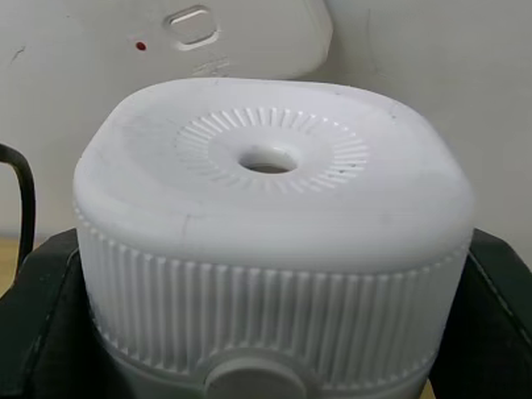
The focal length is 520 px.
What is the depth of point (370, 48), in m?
0.213
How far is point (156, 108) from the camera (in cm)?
9.0
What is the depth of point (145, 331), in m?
0.066
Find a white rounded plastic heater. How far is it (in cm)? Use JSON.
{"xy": [277, 228], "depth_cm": 6.0}
